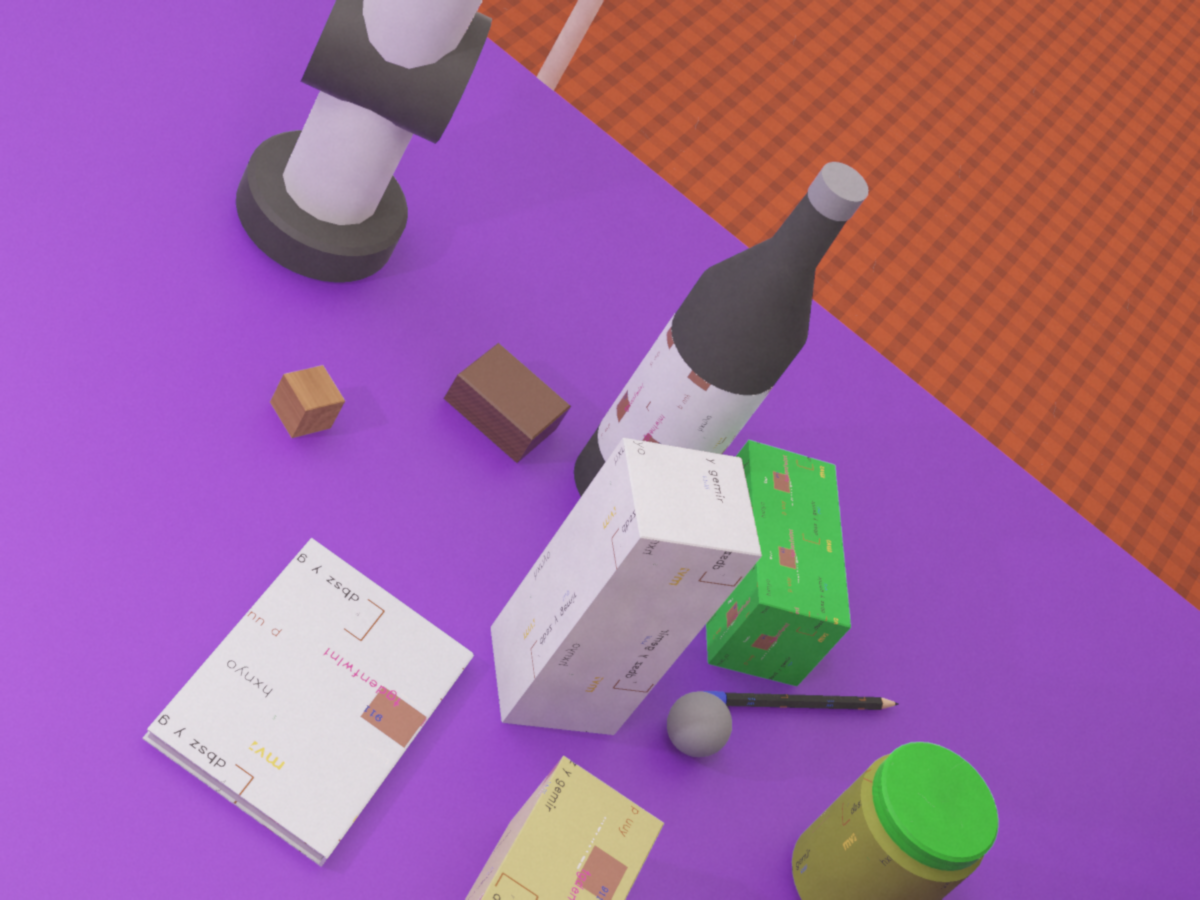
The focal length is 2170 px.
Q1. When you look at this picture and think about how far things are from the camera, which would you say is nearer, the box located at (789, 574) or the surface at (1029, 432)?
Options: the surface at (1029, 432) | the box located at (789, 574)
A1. the box located at (789, 574)

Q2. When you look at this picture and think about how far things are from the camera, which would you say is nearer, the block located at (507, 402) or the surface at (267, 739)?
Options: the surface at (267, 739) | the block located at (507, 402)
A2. the surface at (267, 739)

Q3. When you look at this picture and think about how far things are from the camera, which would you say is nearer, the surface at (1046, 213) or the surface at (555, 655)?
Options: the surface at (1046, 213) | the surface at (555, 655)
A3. the surface at (555, 655)

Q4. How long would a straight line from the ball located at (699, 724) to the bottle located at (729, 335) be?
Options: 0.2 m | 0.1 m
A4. 0.2 m

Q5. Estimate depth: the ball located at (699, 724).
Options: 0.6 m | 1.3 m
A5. 1.3 m

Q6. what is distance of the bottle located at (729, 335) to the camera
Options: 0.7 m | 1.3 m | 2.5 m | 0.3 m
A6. 1.3 m

